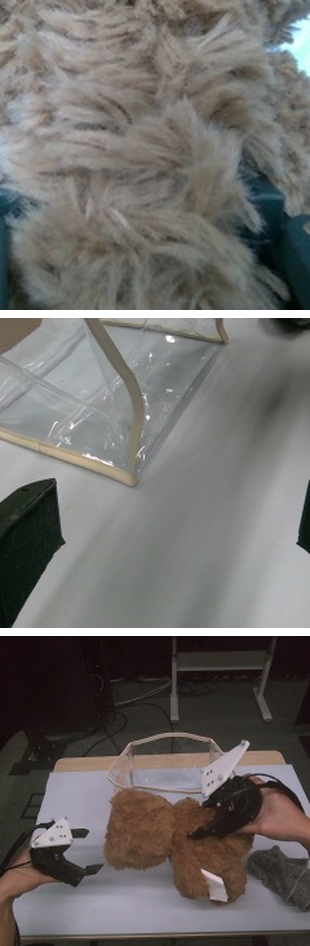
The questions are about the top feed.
Query: How far are the spot at pixel [302, 121] and the fur seen at [114, 114] from each other?
Result: around 5.1 cm
Query: What's the camera depth reading for the spot at pixel [302, 121]?
Result: around 10.8 cm
Query: From this vantage point, how far off is the fur seen at [114, 114]?
Result: around 7.8 cm
Query: What's the depth to the spot at pixel [205, 181]?
Result: around 7.9 cm
